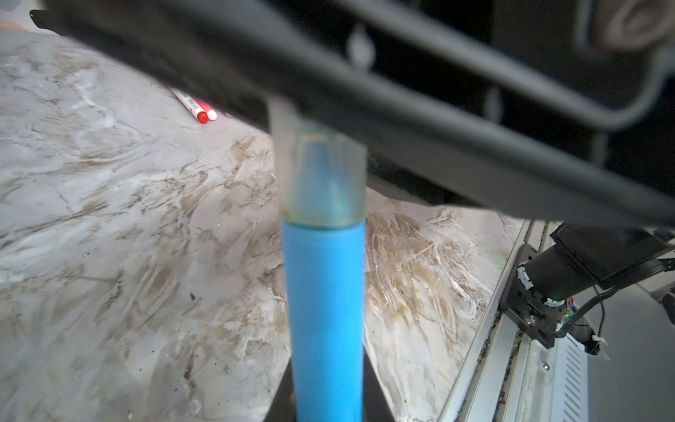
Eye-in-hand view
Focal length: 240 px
> The point at x=133, y=244: more than 37 cm from the lens or not? Write 1 for yes and 0 for no.
0
> What's the camera depth reading for the point at x=512, y=252? Answer in centimeters. Tell me briefly.
Somewhere near 42.6 cm.
> Which is more close to camera, the point at x=95, y=115 or the point at x=184, y=377? Tell me briefly.
Closer: the point at x=184, y=377
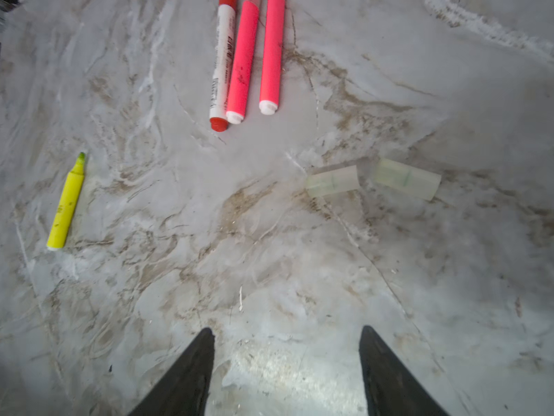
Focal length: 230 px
> The point at x=284, y=225: more than 40 cm from the lens or not? Write 1 for yes and 0 for no.
0
> What's the camera depth reading for the point at x=39, y=210? Answer in centimeters. Tell me briefly.
Somewhere near 35.7 cm.
> Which is more close to camera, the point at x=112, y=15 or the point at x=247, y=402? Tell me briefly.
Closer: the point at x=247, y=402
